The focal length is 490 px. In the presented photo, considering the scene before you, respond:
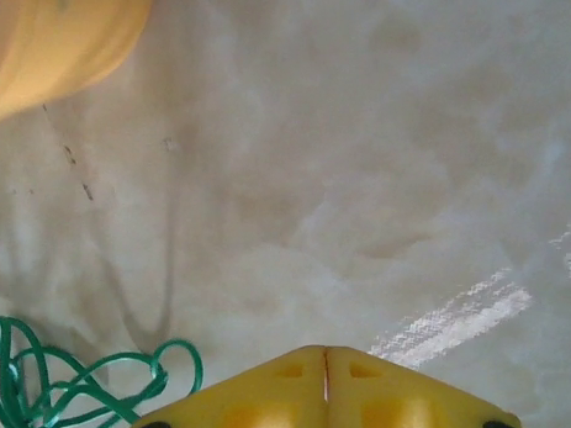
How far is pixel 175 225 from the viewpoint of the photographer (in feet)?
0.571

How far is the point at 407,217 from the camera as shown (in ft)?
0.483

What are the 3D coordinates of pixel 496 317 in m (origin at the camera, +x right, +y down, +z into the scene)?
(0.065, 0.032, 0.148)

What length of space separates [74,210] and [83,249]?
1.6 cm

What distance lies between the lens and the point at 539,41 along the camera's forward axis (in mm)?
122

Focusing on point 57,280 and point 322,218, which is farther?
point 57,280

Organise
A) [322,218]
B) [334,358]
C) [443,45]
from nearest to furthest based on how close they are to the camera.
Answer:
[334,358] → [443,45] → [322,218]

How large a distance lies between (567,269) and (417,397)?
9.2 centimetres

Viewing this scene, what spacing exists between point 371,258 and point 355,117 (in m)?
0.045

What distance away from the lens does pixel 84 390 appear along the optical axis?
0.206 m

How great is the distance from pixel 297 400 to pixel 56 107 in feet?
0.484

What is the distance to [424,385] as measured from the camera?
7.3 cm

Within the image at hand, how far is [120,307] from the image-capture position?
7.59 inches

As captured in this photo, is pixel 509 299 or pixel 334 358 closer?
pixel 334 358

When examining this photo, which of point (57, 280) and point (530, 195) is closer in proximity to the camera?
point (530, 195)

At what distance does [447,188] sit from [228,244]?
0.075 metres

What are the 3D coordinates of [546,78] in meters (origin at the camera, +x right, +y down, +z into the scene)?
(0.070, -0.037, 0.124)

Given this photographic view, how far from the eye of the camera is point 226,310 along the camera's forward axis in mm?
178

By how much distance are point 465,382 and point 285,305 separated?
6.5 centimetres

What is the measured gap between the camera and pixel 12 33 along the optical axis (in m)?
0.093

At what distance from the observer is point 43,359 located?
212mm

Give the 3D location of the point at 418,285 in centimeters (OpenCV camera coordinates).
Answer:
(4.2, 2.3, 15.3)

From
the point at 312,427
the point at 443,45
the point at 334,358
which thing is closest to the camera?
the point at 312,427
